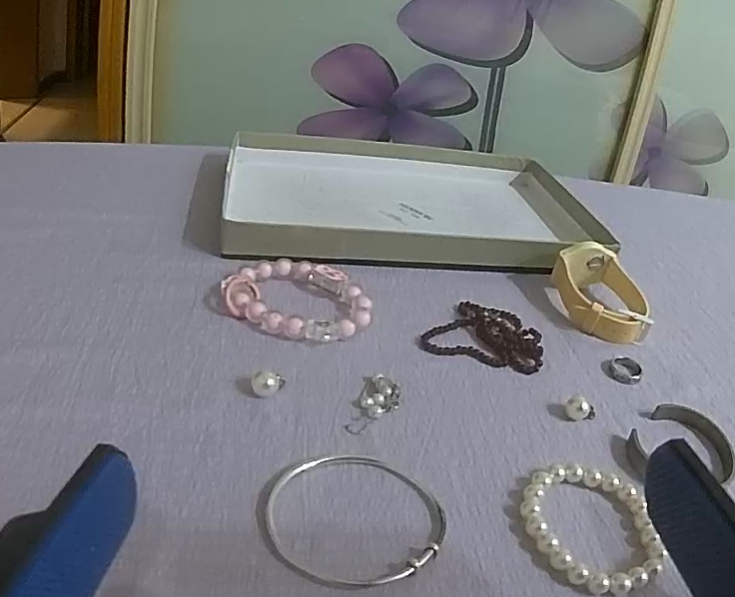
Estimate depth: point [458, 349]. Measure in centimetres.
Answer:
I'd say 35 centimetres.
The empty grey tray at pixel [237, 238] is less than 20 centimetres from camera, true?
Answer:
no
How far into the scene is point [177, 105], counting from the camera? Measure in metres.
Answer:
I'd say 0.87 metres.
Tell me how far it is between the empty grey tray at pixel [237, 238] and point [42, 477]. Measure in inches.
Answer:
8 inches
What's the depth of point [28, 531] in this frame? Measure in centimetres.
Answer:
It's roughly 8 centimetres from the lens.
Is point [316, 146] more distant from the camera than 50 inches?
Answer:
no
